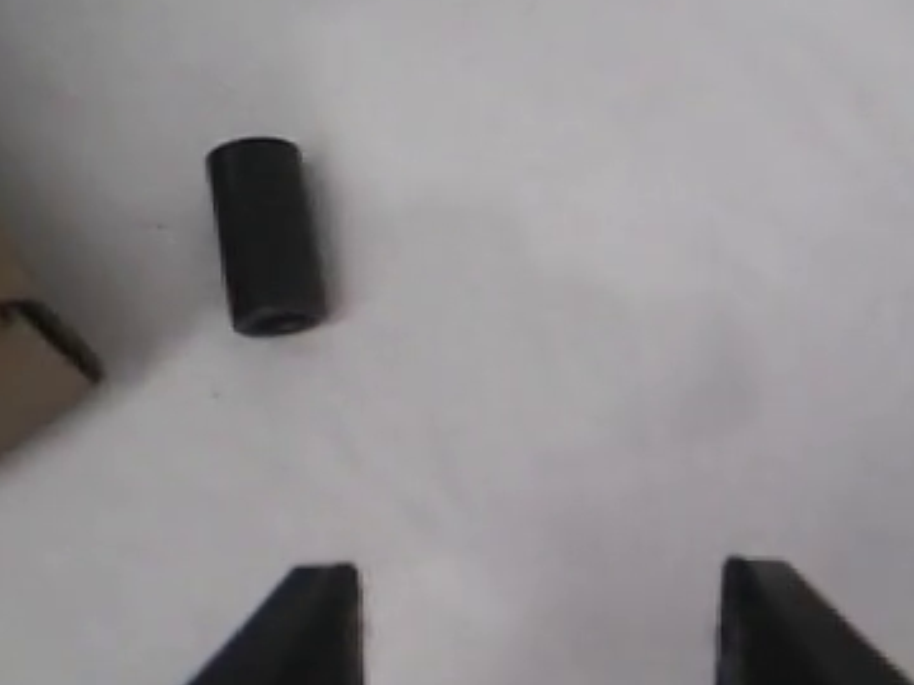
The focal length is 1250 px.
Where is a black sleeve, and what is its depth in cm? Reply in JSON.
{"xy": [265, 237], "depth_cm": 24.9}
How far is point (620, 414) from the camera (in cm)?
26.4
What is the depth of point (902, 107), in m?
0.29
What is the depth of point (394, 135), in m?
0.27
